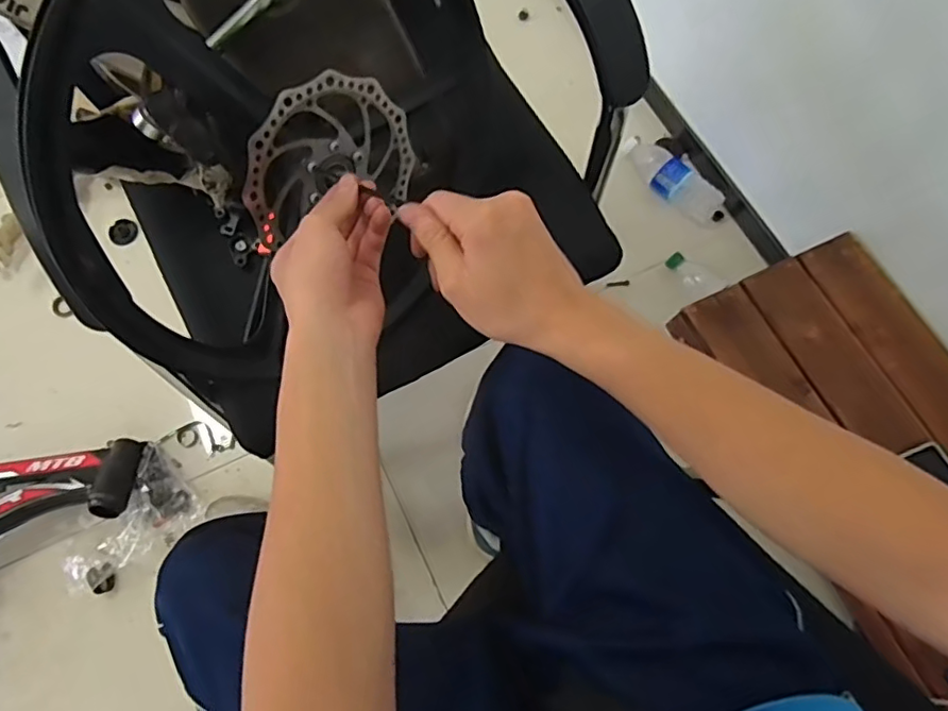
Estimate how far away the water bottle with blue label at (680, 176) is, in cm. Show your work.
Opposite edges: (624, 143), (723, 217)
True span ≈ 23.3 cm
Span in pixels = √((723 - 624)² + (217 - 143)²) = 124 px
Focal length ≈ 610 px
Depth = focal length × true span / span in pixels = 610 × 23.3 / 124 = 114.6 cm
